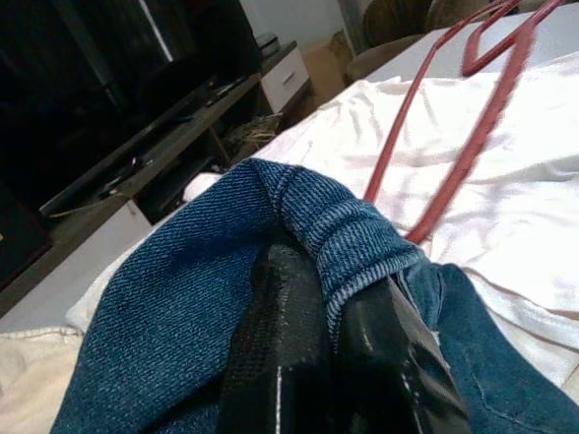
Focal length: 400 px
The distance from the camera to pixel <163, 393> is three inches.
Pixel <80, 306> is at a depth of twenty-two inches.
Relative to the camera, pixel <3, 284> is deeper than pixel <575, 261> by thirty-three inches.
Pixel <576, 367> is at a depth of nine inches.
